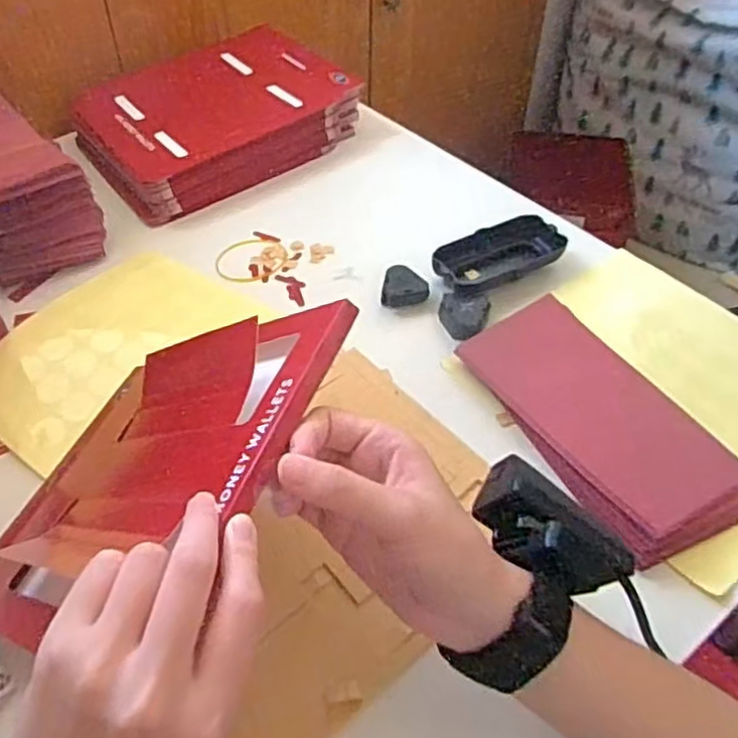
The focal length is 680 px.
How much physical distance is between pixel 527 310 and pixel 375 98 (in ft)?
2.232

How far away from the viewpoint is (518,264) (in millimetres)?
583

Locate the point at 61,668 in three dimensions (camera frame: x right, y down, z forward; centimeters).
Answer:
(-10.0, 9.6, 21.7)

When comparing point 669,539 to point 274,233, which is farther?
point 274,233

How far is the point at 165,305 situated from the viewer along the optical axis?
53.8cm

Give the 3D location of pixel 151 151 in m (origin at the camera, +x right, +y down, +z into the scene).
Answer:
(-0.212, -0.212, 0.619)

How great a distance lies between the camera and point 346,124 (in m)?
0.714

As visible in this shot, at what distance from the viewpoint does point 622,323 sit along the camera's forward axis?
22.26 inches

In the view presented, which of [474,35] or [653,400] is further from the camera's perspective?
[474,35]

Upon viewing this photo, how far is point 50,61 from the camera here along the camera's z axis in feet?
2.232

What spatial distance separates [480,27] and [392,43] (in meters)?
0.239

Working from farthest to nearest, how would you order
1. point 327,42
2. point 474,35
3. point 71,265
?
point 474,35
point 327,42
point 71,265

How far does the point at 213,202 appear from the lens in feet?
2.113

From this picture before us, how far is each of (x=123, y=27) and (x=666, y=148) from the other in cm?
100.7

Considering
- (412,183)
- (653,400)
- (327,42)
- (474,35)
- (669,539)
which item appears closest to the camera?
(669,539)

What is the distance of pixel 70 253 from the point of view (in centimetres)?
56.4

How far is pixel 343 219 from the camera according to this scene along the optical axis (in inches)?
25.11

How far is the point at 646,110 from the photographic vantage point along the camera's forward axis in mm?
1281

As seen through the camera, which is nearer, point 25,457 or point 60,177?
point 25,457

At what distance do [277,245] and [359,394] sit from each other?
0.188 meters

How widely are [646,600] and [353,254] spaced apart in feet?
1.109

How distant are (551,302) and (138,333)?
1.060 feet

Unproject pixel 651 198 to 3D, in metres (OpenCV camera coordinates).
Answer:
(0.536, -0.335, 1.355)
